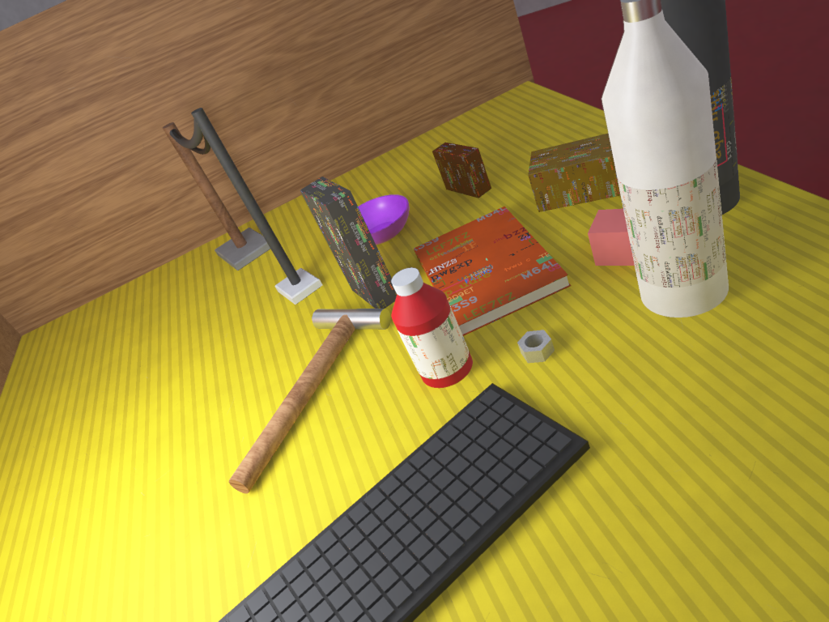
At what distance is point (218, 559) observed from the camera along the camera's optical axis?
0.644 meters

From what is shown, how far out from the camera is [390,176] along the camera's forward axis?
1.209 meters

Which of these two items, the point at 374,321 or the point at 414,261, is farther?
the point at 414,261

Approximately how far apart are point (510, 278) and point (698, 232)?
9.57 inches

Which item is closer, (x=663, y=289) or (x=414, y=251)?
(x=663, y=289)

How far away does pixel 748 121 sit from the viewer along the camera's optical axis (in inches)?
85.11

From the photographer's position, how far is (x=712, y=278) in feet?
2.115

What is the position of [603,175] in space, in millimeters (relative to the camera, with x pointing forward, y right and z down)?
(870, 253, -181)

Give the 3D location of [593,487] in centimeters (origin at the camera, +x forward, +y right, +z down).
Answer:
(55.6, 15.2, 15.1)

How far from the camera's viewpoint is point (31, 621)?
0.669 metres

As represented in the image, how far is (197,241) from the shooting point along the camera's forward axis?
127.0 cm

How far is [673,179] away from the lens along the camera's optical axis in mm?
576

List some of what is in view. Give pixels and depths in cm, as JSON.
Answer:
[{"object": "box", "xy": [462, 169], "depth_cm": 100.5}]

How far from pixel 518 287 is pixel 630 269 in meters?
0.130

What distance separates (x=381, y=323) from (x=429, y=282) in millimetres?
103

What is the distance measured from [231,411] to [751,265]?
0.631 metres

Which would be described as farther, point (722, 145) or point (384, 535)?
point (722, 145)

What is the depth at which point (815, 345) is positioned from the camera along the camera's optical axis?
0.587 meters
